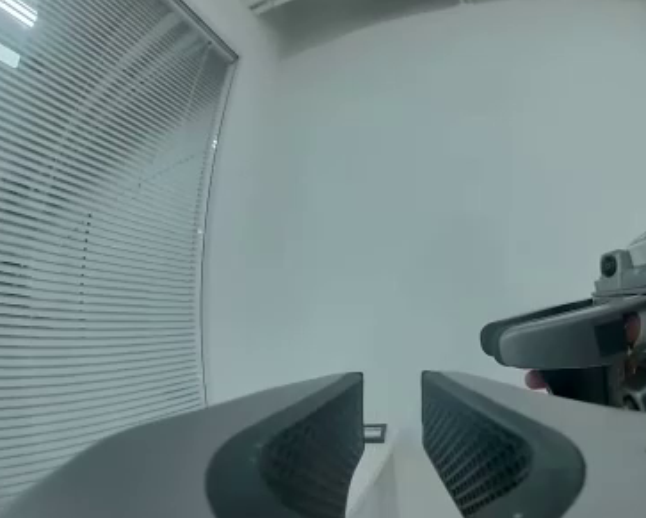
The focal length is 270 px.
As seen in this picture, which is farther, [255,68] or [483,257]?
[255,68]

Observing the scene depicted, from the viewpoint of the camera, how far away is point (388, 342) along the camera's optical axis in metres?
0.95

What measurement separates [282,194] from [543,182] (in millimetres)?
1133

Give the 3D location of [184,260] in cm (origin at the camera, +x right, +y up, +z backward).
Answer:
(-51.5, -1.1, -99.8)

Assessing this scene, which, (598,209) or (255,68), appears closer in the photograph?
(598,209)

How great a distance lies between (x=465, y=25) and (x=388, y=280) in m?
1.32

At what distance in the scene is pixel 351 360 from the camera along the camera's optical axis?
1.02 m

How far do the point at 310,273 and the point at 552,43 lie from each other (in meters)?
1.55

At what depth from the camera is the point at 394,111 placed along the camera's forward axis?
105.6cm

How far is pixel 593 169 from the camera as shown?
2.028ft

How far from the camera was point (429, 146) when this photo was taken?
0.96 m

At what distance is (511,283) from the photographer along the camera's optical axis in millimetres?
753

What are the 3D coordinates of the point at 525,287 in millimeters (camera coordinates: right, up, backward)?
(667, -109, -727)

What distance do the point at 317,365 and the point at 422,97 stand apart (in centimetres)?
123.9

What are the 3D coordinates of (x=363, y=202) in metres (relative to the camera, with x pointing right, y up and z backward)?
(0.161, 0.233, -1.072)

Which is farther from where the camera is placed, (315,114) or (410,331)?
(315,114)

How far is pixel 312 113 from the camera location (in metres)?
1.29

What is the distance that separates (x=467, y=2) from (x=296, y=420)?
1805mm

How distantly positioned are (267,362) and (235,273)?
0.42m

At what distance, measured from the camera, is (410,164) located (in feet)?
3.25

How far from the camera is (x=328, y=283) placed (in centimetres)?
110.6
